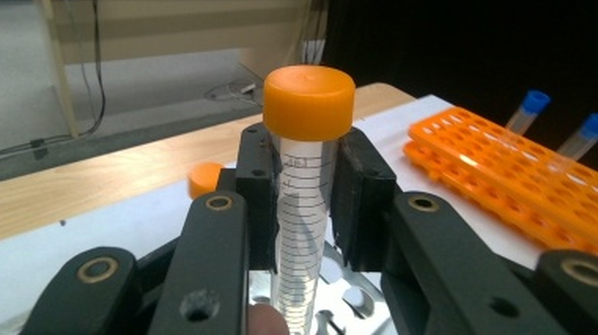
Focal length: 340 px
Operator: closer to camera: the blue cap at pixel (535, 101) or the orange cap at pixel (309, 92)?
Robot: orange cap
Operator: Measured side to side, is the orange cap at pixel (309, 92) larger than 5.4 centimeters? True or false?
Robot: False
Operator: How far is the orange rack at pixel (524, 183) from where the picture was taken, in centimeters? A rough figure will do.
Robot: 34
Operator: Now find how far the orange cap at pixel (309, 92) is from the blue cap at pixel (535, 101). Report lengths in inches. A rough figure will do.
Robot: 13
